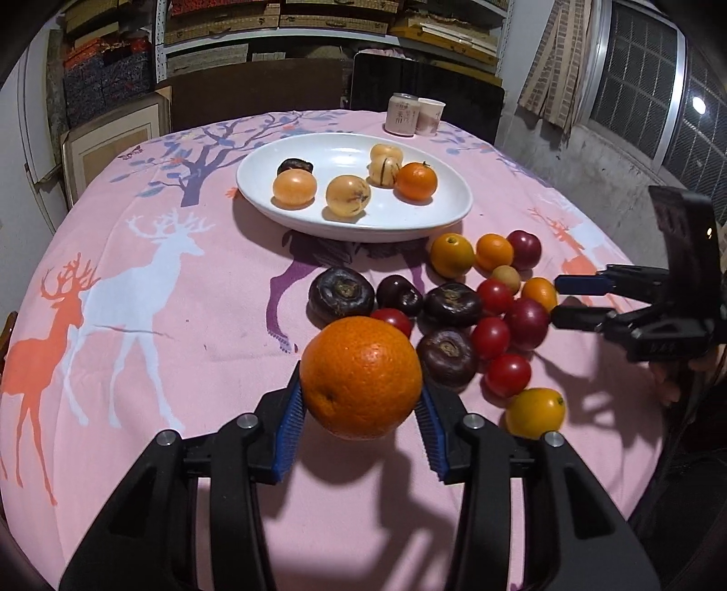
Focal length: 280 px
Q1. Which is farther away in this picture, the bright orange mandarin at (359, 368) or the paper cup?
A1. paper cup

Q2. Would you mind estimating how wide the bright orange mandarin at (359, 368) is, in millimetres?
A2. 43

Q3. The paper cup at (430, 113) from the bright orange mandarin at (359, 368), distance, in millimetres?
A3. 605

